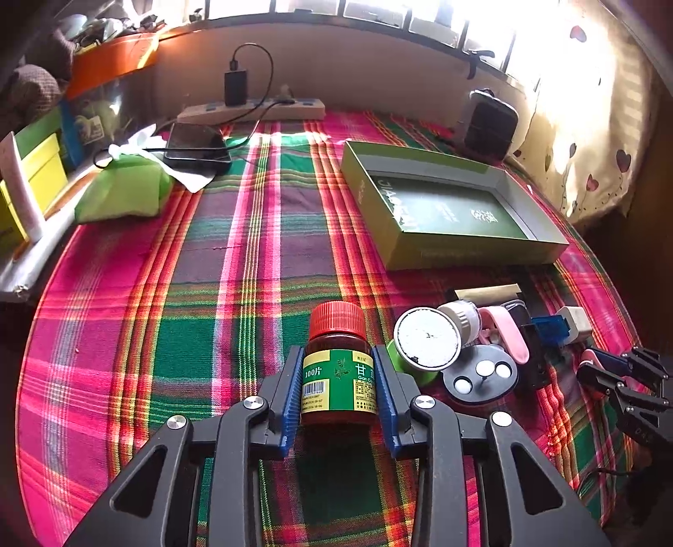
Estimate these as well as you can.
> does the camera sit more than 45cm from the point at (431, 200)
no
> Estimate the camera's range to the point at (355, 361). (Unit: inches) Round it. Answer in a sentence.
The point at (355, 361) is at a depth of 4in.
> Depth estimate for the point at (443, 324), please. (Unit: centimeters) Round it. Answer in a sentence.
Measured from the camera, the point at (443, 324) is 12cm away.
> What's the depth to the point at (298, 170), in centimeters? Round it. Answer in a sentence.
Looking through the camera, the point at (298, 170) is about 25cm away.
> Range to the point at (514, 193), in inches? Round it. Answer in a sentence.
The point at (514, 193) appears at a camera distance of 11in.
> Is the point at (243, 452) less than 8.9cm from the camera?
yes
